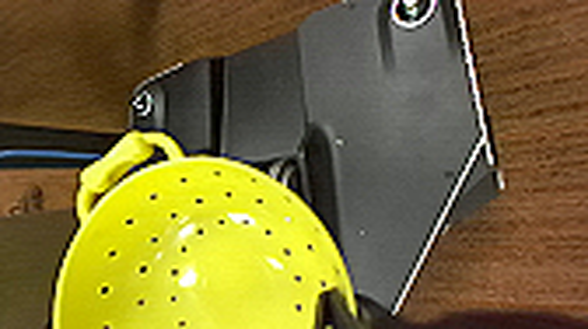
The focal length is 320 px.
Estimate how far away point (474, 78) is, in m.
0.387
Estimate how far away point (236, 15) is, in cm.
85.2
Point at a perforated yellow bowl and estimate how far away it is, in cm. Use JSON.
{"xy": [201, 264], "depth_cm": 15.3}
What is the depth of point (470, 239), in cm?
62.2
